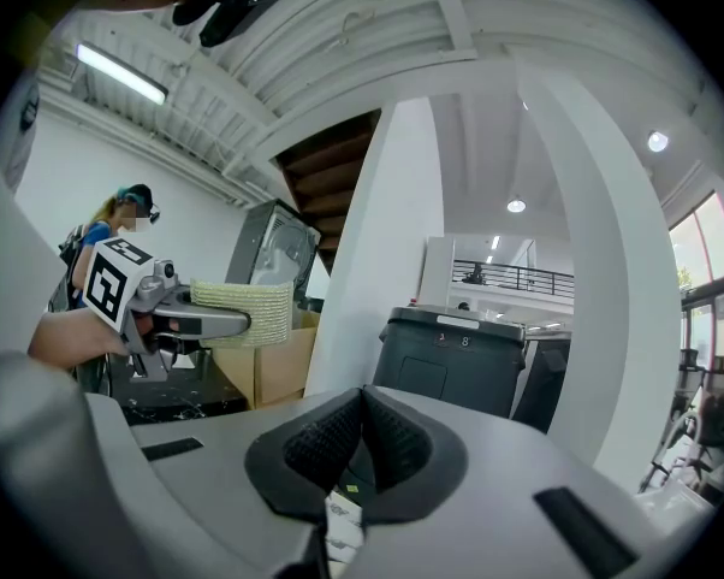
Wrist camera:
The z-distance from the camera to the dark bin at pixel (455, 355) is 56.7 cm.
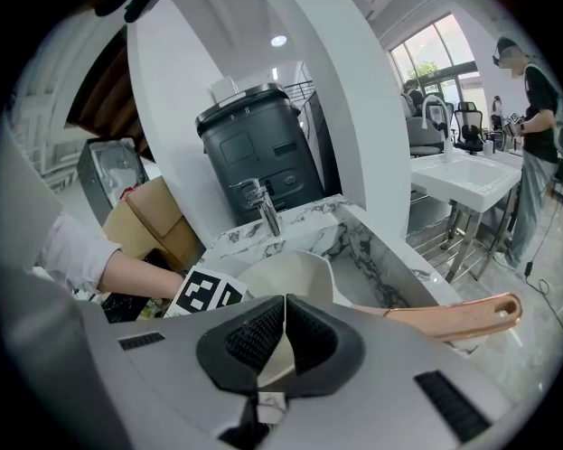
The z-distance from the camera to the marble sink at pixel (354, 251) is 34.9 cm.
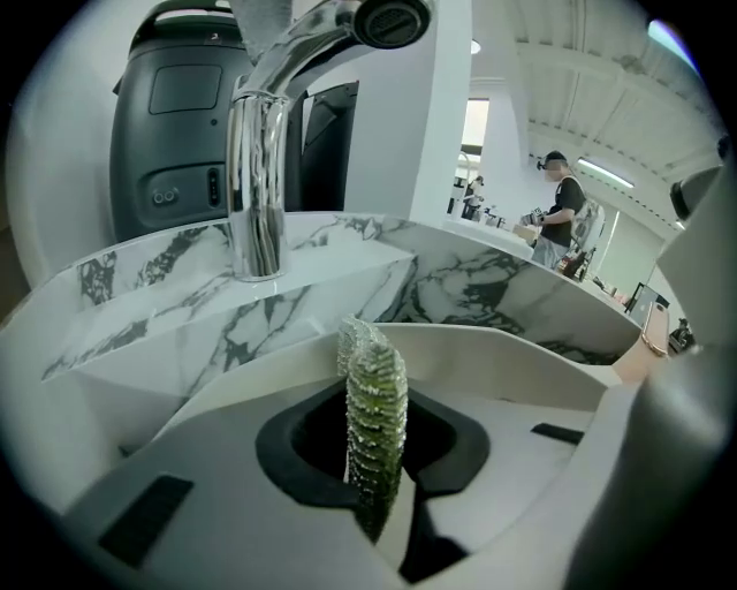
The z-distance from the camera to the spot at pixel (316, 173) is 71.7 cm.
